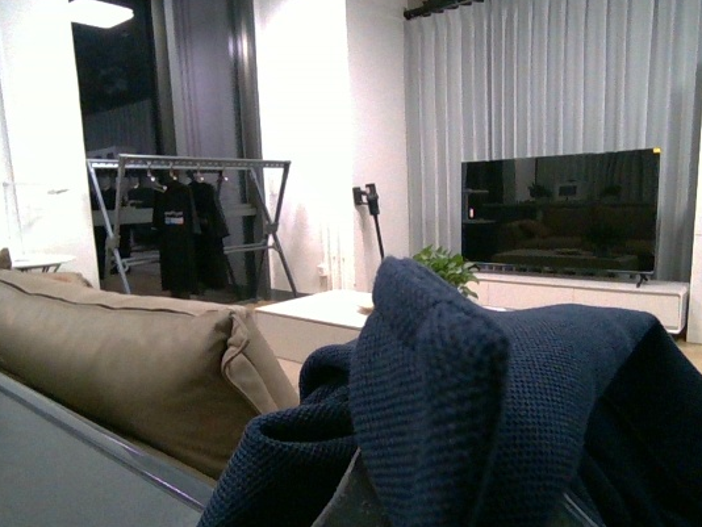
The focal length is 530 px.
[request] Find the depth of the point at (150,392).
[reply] 24.8 inches.
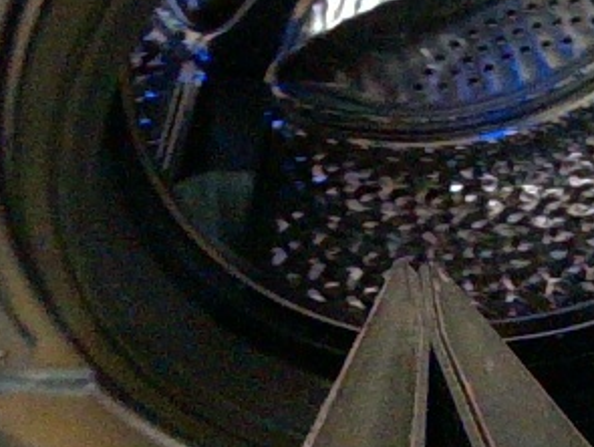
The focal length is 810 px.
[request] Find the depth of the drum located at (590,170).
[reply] 26.2 inches.
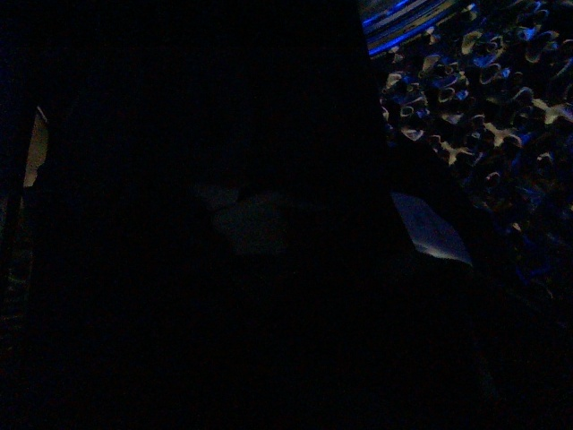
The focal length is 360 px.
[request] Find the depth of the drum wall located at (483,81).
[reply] 10.7 inches.
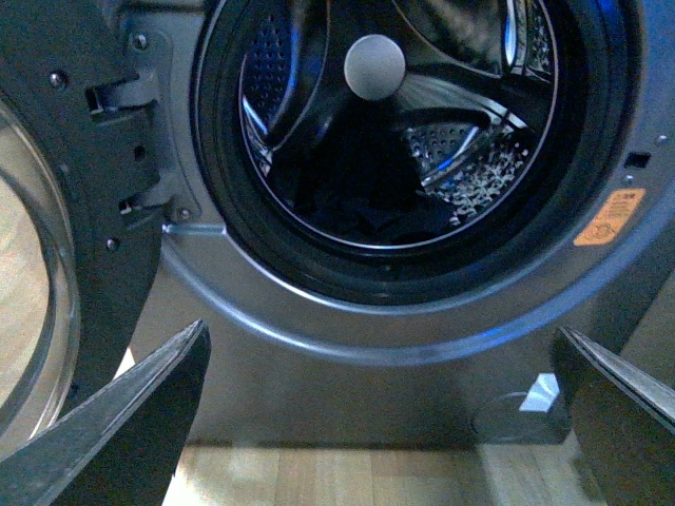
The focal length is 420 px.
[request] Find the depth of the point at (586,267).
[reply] 16.9 inches.
